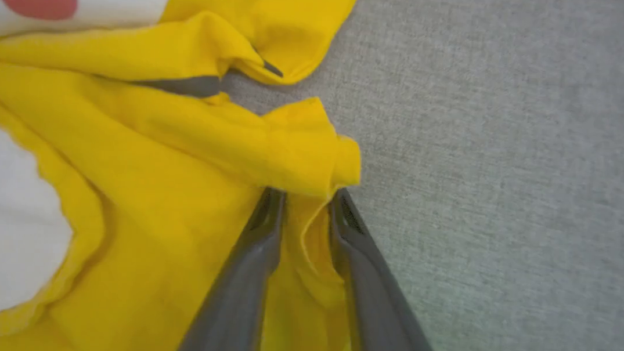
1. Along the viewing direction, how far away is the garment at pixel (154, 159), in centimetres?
8.5 centimetres
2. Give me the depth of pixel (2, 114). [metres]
0.079 metres
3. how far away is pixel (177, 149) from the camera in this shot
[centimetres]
8.7 centimetres
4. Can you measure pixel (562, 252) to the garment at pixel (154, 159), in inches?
5.2 inches
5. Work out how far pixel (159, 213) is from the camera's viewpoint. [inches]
3.3 inches
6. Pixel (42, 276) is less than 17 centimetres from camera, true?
Yep
